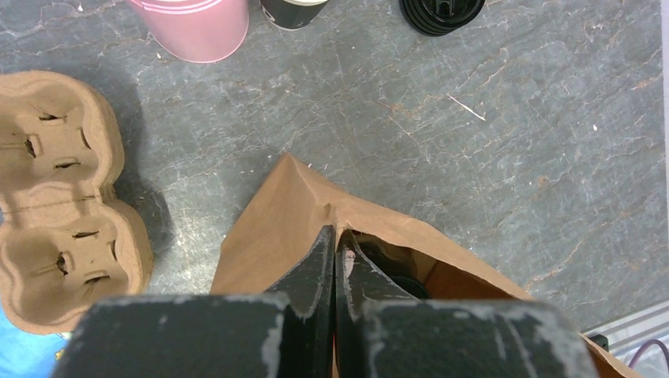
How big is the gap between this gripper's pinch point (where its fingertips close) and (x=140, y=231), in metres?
0.252

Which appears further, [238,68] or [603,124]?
[603,124]

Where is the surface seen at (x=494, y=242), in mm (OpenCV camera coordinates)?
(224, 76, 494)

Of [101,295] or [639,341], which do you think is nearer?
[101,295]

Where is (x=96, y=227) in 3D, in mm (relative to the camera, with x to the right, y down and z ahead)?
(-232, 35, 322)

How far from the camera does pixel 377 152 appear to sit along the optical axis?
43.3 centimetres

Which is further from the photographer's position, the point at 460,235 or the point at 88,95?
the point at 460,235

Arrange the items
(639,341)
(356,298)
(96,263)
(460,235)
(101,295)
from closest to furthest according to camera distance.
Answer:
(356,298)
(101,295)
(96,263)
(460,235)
(639,341)

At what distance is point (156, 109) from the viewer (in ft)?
1.190

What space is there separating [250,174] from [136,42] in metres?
0.179

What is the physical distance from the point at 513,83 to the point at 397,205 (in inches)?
9.50

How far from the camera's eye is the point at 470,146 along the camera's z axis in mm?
467

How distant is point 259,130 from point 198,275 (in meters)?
0.181

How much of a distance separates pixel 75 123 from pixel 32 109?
0.030 meters

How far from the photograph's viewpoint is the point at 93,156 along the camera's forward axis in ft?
1.052

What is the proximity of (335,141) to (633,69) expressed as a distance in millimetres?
497

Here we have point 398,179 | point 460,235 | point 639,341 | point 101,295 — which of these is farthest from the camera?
point 639,341

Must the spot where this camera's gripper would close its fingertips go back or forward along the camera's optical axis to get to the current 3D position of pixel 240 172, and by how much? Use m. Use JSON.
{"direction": "forward", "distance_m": 0.242}

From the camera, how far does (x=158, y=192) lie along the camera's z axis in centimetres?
37.1

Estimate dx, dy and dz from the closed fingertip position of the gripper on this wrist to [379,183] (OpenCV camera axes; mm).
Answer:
(53, -28, 289)

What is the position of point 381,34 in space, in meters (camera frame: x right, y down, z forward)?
(0.051, -0.192, 0.418)

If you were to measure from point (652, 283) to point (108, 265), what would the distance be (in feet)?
2.689

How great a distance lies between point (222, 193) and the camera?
1.275 feet

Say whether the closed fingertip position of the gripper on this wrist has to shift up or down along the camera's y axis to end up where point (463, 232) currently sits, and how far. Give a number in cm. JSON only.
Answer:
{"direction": "down", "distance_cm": 4.1}

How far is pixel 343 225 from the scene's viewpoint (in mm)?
126

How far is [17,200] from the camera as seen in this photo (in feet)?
0.923

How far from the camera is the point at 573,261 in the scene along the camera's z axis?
538 millimetres
